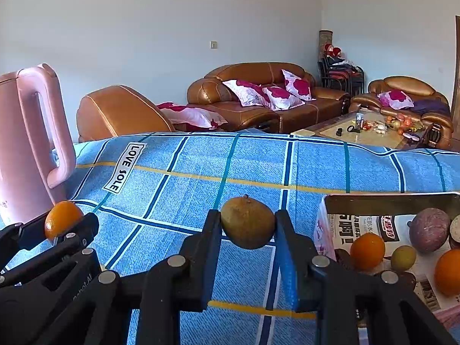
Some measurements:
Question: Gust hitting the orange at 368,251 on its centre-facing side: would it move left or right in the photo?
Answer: right

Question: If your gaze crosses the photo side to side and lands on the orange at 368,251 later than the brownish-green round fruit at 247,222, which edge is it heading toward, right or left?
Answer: right

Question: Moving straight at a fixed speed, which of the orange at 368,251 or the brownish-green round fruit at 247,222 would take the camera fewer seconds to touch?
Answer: the brownish-green round fruit

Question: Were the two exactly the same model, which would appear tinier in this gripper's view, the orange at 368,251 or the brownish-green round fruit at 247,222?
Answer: the orange

